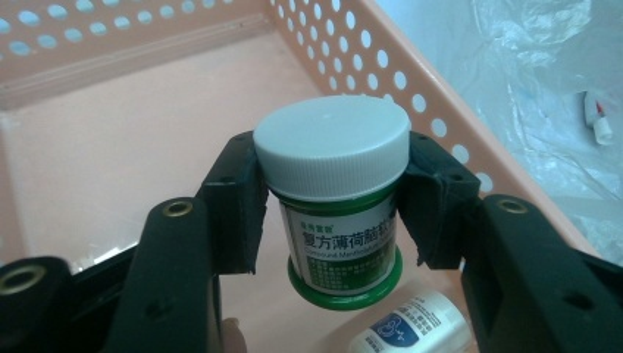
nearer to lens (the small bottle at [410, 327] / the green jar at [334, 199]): the green jar
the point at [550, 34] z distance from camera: 27.9cm
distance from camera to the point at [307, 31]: 20.8cm
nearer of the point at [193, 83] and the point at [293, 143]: the point at [293, 143]
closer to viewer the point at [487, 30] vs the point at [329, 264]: the point at [329, 264]
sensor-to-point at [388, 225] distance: 8.6cm
